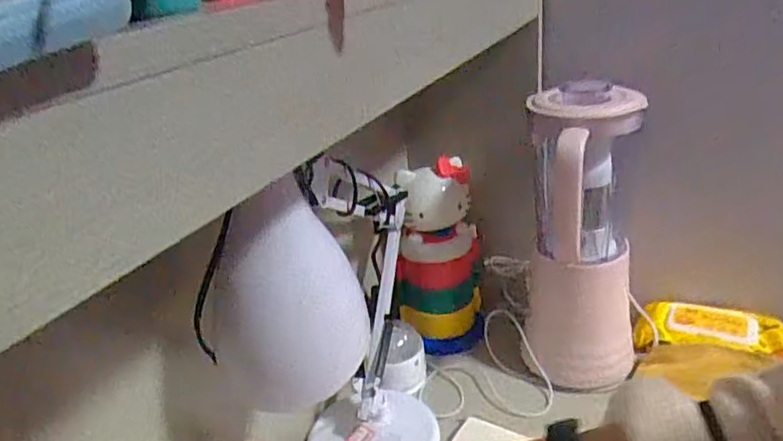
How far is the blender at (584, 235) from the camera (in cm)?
68.3
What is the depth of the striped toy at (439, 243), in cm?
79.3
